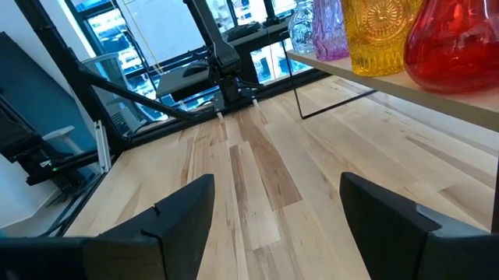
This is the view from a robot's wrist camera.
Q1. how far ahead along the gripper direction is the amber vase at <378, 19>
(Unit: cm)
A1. Around 12.8 cm.

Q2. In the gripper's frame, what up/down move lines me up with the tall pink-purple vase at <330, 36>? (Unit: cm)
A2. 6.8 cm up.

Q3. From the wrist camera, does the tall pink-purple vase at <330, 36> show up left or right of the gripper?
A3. Right.

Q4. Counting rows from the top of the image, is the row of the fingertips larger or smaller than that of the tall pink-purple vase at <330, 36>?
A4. Larger.

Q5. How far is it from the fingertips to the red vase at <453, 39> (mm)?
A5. Around 135 mm.

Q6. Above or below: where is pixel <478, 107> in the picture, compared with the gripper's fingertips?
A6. Above.

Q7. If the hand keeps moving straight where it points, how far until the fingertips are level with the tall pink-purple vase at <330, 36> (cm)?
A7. Around 25.1 cm.

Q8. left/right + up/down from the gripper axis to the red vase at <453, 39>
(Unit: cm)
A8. 10.5 cm to the right, 6.0 cm up.

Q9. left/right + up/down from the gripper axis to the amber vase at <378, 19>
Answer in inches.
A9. 3.5 in to the right, 3.0 in up.

